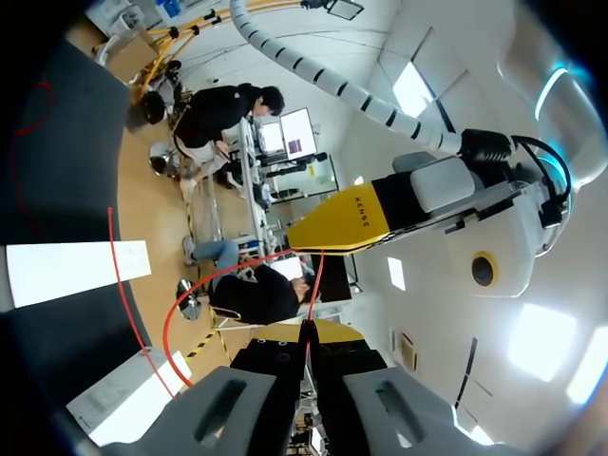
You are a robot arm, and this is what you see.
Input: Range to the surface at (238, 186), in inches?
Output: 122.5 inches
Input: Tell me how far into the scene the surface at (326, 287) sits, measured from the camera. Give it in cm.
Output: 209.6 centimeters
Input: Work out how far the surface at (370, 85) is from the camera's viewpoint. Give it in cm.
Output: 253.7 centimeters
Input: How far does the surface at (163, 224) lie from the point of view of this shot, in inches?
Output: 53.4 inches
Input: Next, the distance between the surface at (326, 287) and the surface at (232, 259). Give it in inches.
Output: 41.7 inches
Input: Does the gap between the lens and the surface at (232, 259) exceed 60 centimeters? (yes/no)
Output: Yes
